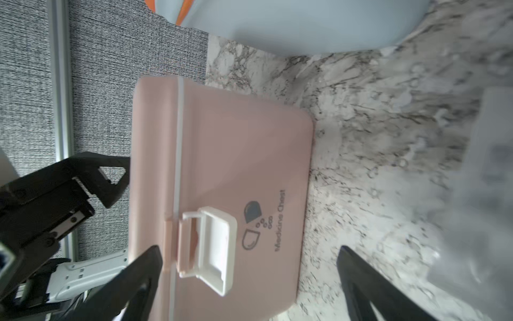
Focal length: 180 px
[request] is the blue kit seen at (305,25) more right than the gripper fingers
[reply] yes
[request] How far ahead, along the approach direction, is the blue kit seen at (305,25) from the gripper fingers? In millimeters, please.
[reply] 77 mm
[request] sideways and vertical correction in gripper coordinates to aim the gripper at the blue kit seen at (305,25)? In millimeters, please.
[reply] right: 35 mm / up: 106 mm
